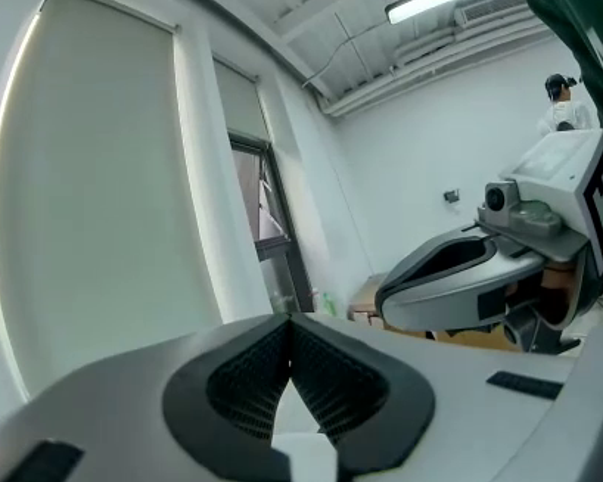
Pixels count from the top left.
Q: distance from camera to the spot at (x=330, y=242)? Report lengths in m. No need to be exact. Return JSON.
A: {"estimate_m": 1.6}
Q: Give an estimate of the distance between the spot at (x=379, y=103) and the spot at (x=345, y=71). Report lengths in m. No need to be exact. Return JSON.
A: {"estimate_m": 0.6}
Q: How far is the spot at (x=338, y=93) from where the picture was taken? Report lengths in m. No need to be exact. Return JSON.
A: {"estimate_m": 2.6}
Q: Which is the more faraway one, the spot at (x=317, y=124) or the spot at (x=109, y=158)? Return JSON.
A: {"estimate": "spot at (x=317, y=124)"}
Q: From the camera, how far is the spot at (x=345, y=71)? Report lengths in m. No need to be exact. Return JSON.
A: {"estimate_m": 2.2}
